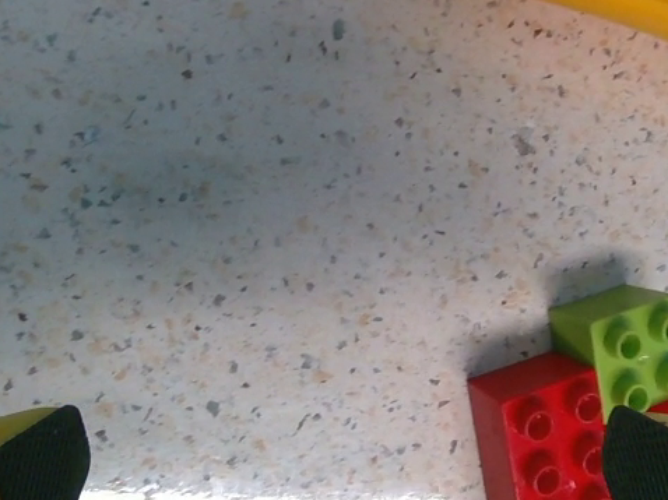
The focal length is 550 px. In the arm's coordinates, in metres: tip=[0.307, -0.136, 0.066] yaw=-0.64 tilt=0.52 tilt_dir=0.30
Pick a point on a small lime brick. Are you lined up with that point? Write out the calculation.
Small lime brick: pixel (635, 345)
Going straight down, the gripper lands at: (280, 354)
Offset right in the image: about 0.097 m
Offset up in the image: about 0.001 m
Image right, in the arm's axes = (cos(yaw), sin(yaw)) = (cos(-0.64), sin(-0.64)) = (0.802, -0.597)
Image up, in the arm's axes = (-sin(yaw), cos(yaw)) = (0.597, 0.802)
Move = offset right * image right + offset up * image up = 0.097 * (0.802, -0.597) + 0.001 * (0.597, 0.802) = (0.078, -0.057) m
Goal = tip + move = (0.307, -0.136) + (0.078, -0.057) = (0.385, -0.193) m
Distance to move = sqrt(0.078^2 + (-0.057)^2) = 0.097 m
Lined up (within 0.02 m)? 0.097 >= 0.02, so no
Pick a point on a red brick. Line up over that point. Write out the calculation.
Red brick: pixel (548, 478)
Going straight down, the gripper lands at: (280, 354)
Offset right in the image: about 0.071 m
Offset up in the image: about -0.035 m
Image right, in the arm's axes = (cos(yaw), sin(yaw)) = (cos(-0.64), sin(-0.64)) = (0.802, -0.597)
Image up, in the arm's axes = (-sin(yaw), cos(yaw)) = (0.597, 0.802)
Move = offset right * image right + offset up * image up = 0.071 * (0.802, -0.597) + (-0.035) * (0.597, 0.802) = (0.036, -0.070) m
Goal = tip + move = (0.307, -0.136) + (0.036, -0.070) = (0.343, -0.206) m
Distance to move = sqrt(0.036^2 + (-0.070)^2) = 0.079 m
Lined up to begin with (within 0.02 m)? 0.079 >= 0.02, so no
